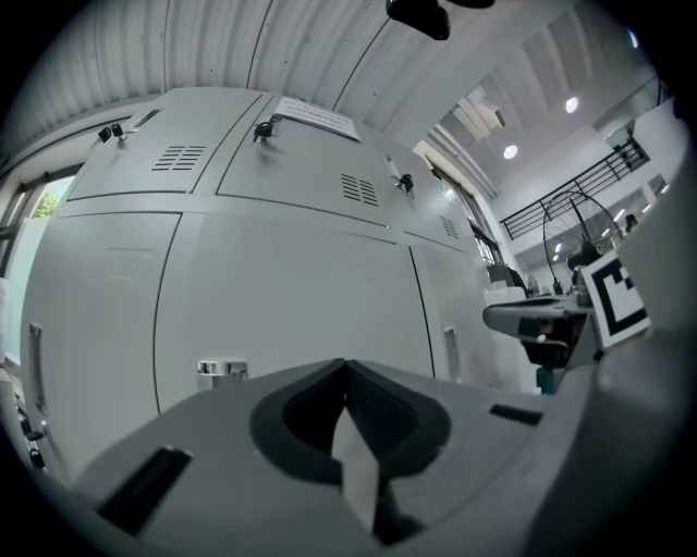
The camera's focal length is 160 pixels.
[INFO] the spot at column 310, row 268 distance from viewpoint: 17.8 cm
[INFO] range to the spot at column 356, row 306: 18.8 cm
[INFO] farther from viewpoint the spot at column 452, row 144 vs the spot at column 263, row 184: The spot at column 452, row 144
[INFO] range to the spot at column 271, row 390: 6.2 cm
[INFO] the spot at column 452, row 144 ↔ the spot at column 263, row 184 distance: 496.2 cm
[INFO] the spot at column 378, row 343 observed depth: 18.4 cm
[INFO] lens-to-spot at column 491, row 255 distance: 306.4 cm
